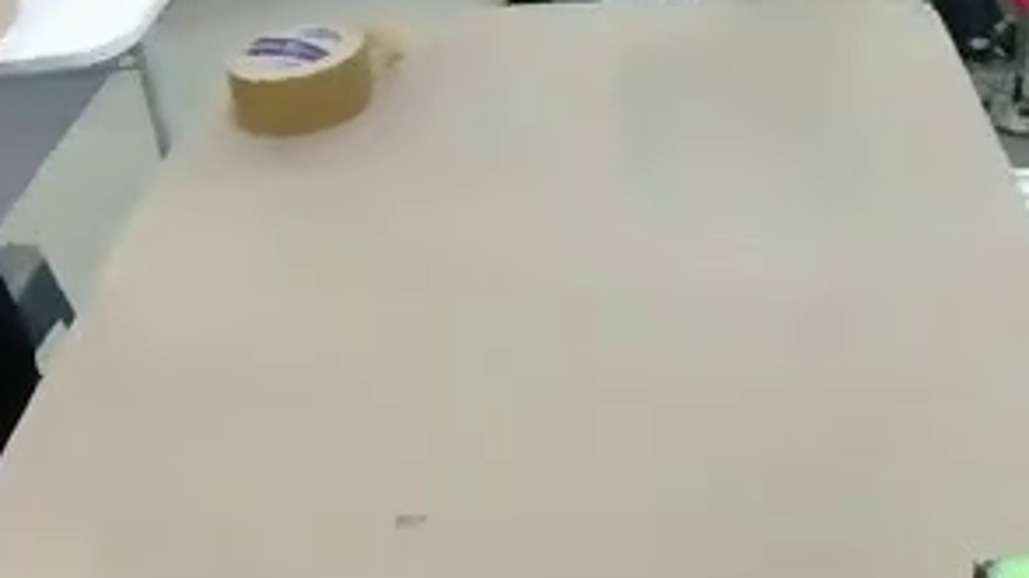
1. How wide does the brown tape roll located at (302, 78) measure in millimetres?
110 millimeters
